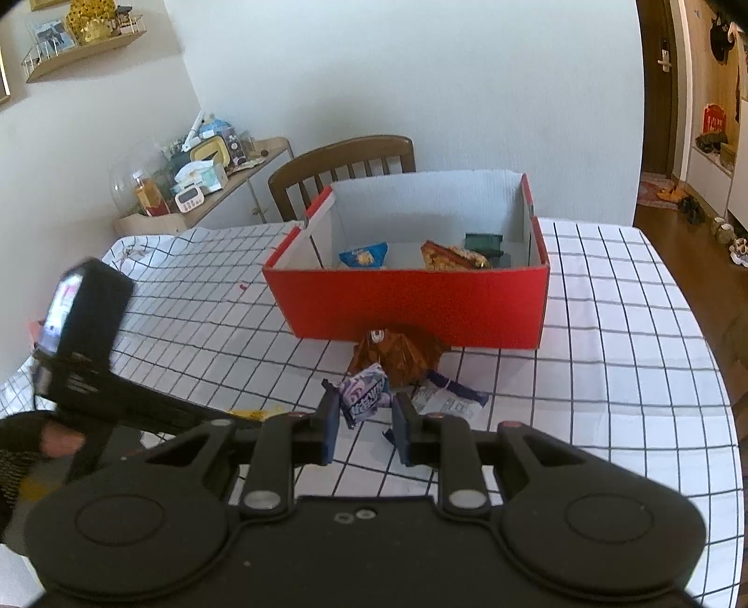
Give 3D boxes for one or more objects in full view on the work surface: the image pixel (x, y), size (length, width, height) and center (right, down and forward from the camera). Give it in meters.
- brown snack bag: [405, 354]; [0.081, 0.056, 0.051]; [0.025, 0.053, 0.333] m

